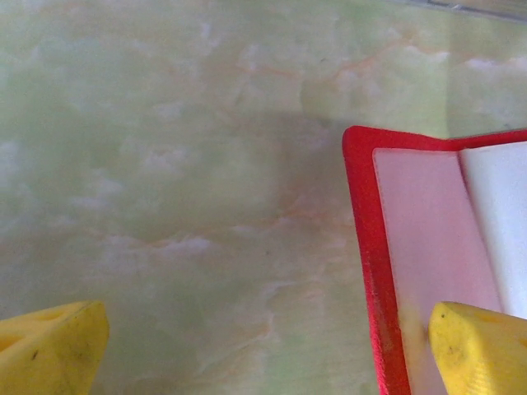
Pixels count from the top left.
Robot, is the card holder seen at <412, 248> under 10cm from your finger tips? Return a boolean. true
